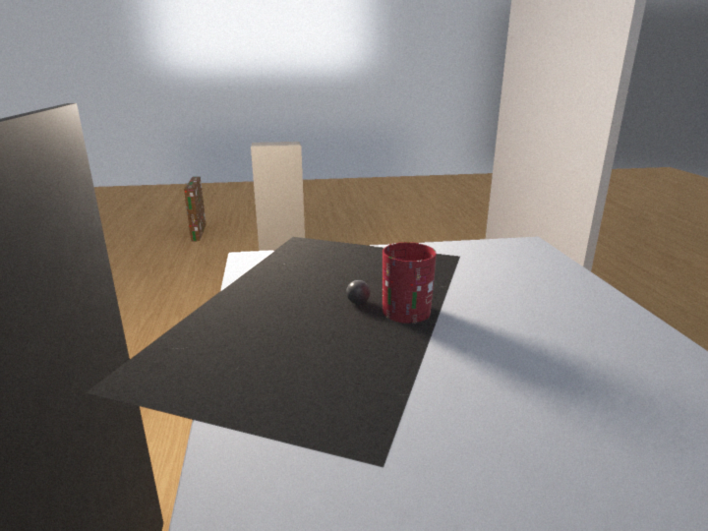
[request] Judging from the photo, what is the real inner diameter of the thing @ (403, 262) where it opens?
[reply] 8.4 centimeters
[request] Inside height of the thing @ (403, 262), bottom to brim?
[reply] 11.0 centimeters
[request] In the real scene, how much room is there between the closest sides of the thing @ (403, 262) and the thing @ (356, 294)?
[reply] 2.6 centimeters
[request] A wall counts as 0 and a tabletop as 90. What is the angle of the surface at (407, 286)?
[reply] 1°
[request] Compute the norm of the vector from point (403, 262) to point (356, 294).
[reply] 12.4 centimeters
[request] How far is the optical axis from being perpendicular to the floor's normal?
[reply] 23°
